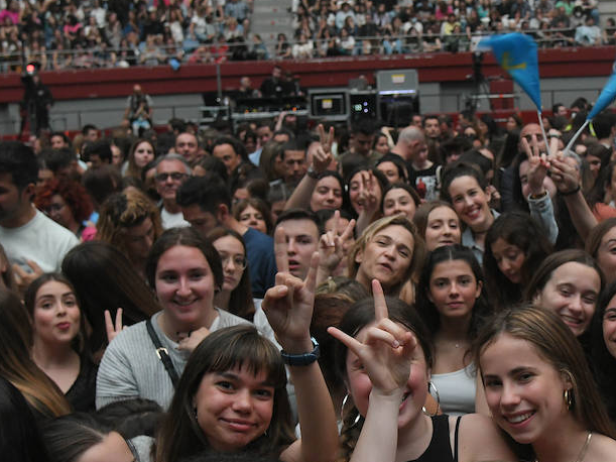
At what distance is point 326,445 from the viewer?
114 inches

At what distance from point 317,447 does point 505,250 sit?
8.08 ft

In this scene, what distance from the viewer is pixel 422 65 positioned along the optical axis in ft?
75.4

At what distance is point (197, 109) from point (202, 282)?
1967 centimetres

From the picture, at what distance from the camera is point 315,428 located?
289 cm

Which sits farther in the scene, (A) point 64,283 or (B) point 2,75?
(B) point 2,75

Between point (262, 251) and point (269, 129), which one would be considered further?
point (269, 129)

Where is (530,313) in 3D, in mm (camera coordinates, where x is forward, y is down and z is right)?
(2860, 241, 655)

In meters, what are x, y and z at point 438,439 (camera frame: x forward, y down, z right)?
(2.97, 0.63, 0.39)

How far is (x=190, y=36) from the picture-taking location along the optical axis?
87.1ft

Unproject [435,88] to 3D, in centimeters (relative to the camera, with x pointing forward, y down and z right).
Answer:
(2292, -329, 295)

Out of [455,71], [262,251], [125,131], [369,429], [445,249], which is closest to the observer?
[369,429]

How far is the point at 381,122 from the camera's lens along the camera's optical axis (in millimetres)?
15112

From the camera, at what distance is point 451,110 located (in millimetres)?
22703

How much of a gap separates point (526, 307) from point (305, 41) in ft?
72.4

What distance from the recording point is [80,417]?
2.66 metres

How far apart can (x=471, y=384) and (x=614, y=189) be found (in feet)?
8.39

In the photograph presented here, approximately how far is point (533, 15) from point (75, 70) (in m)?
11.3

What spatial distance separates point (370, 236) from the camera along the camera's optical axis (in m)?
5.10

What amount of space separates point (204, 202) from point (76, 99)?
61.4 ft

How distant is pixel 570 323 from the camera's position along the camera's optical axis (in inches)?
153

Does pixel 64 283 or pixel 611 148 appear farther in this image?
pixel 611 148

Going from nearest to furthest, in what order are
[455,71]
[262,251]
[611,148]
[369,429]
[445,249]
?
[369,429]
[445,249]
[262,251]
[611,148]
[455,71]
